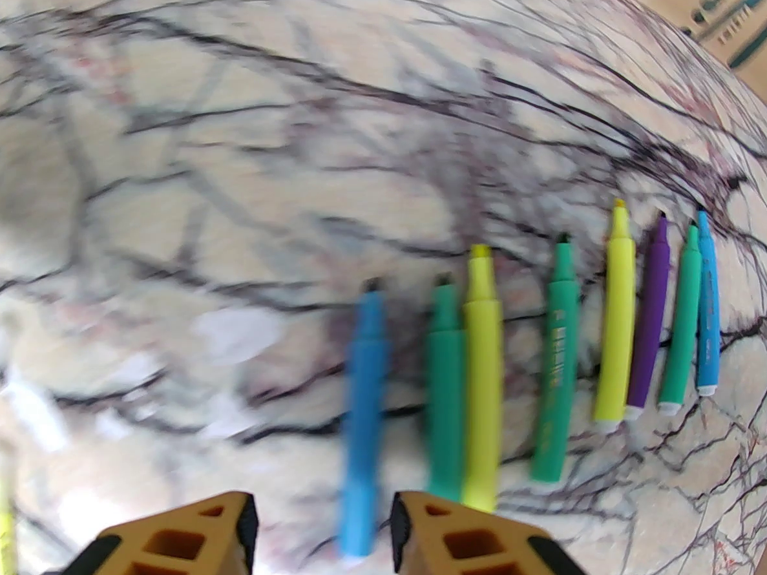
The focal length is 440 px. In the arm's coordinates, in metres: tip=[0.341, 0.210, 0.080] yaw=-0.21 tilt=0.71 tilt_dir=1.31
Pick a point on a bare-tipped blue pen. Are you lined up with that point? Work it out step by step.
Bare-tipped blue pen: pixel (362, 419)
Spot straight below the gripper: (324, 428)
Offset right in the image: about 0.014 m
Offset up in the image: about 0.004 m
Image right, in the arm's axes = (cos(yaw), sin(yaw)) = (cos(-0.21), sin(-0.21)) = (0.978, -0.208)
Image up, in the arm's axes = (-sin(yaw), cos(yaw)) = (0.208, 0.978)
Move = offset right * image right + offset up * image up = 0.014 * (0.978, -0.208) + 0.004 * (0.208, 0.978) = (0.015, 0.001) m
Goal = tip + move = (0.341, 0.210) + (0.015, 0.001) = (0.356, 0.211) m
Distance to move = sqrt(0.015^2 + 0.001^2) = 0.015 m
Lined up (within 0.02 m)? 0.015 < 0.02, so yes
